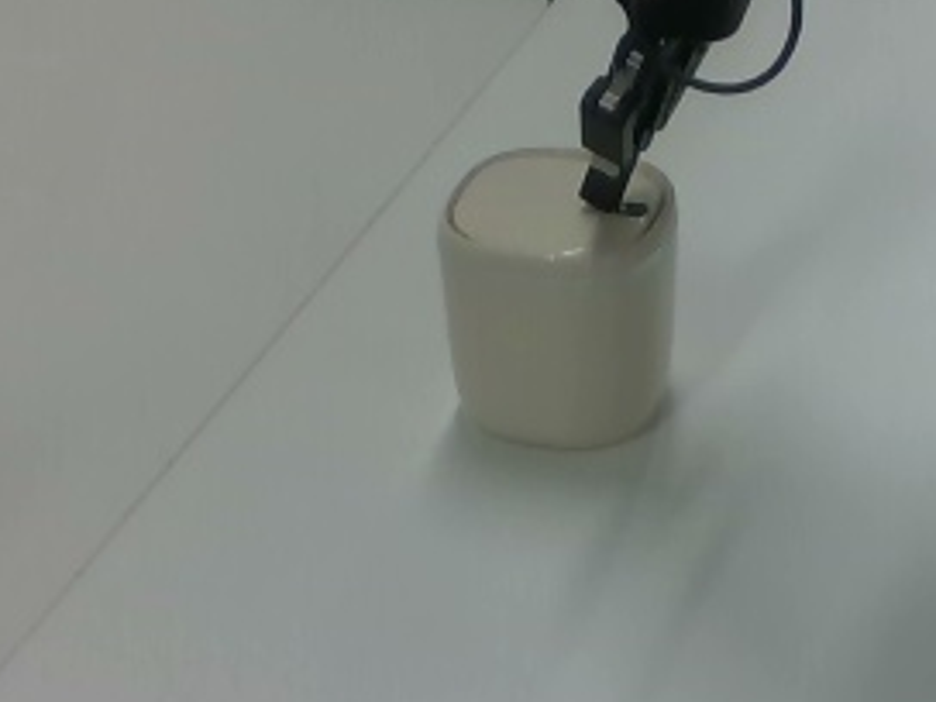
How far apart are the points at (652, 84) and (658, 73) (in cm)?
0.7
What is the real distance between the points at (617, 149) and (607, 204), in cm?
6.5
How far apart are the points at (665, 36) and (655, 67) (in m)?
0.02
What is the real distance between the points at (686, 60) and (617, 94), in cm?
6.2
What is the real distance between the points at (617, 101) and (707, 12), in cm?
6.4
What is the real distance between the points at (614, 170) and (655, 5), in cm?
11.5
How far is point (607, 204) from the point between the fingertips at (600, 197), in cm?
1.1
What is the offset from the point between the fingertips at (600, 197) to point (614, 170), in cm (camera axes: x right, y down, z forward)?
0.6, -1.1, -3.0
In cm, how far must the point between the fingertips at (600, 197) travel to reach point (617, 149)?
7.2
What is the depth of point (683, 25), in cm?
108.0
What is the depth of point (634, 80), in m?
1.10
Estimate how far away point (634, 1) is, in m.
1.08
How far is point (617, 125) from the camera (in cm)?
109.5
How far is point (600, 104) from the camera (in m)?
1.09
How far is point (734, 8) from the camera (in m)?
1.08
